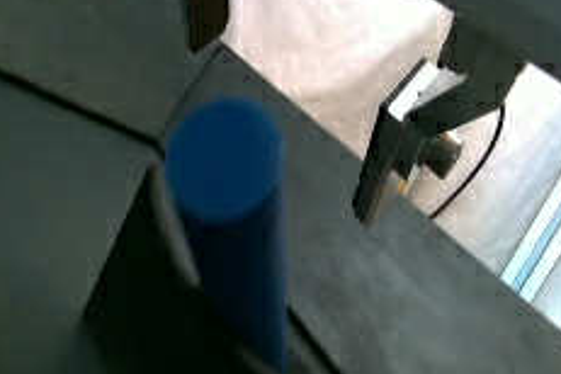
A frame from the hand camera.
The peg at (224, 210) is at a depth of 11.8 centimeters.
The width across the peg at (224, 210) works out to 3.3 centimeters.
